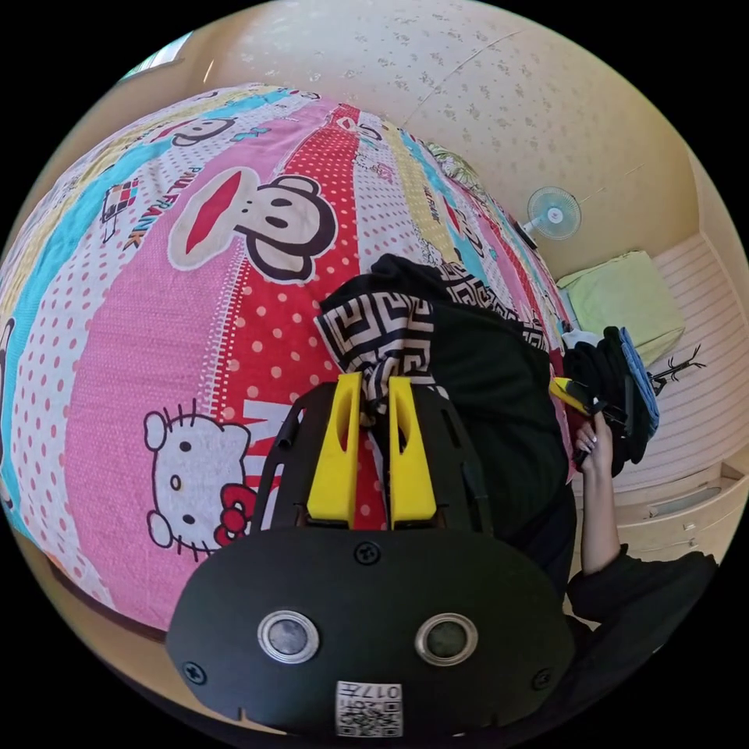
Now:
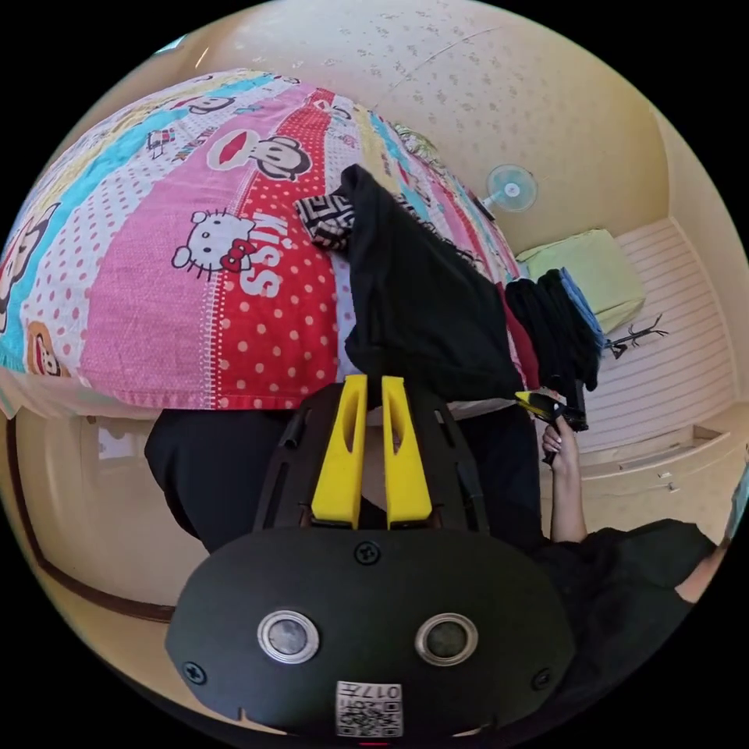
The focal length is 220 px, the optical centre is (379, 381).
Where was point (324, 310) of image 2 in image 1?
hidden
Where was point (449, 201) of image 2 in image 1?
[497, 239]
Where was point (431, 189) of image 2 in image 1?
[480, 228]
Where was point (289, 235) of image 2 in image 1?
hidden
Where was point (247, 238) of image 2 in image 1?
[242, 472]
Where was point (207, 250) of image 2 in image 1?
[189, 511]
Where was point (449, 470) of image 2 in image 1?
on the gripper
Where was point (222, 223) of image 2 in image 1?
[193, 441]
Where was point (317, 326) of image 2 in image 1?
hidden
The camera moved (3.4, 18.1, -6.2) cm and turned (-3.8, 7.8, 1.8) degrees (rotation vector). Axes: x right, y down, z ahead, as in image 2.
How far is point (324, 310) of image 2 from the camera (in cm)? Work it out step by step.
Match in image 1: hidden, so can't triangulate
Depth by eye ≈ 20.0 cm
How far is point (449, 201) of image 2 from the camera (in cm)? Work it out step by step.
Match in image 1: (497, 239)
Lens distortion: too large to triangulate
Depth by eye ≈ 69.0 cm
